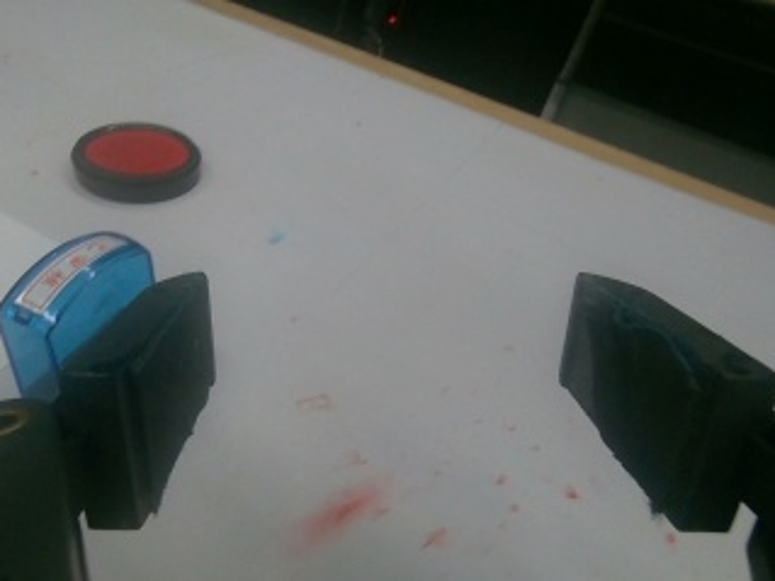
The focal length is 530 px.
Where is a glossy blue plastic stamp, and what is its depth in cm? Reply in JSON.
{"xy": [83, 283], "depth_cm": 15.5}
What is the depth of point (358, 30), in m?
1.907
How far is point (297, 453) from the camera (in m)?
0.190
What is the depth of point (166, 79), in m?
0.407
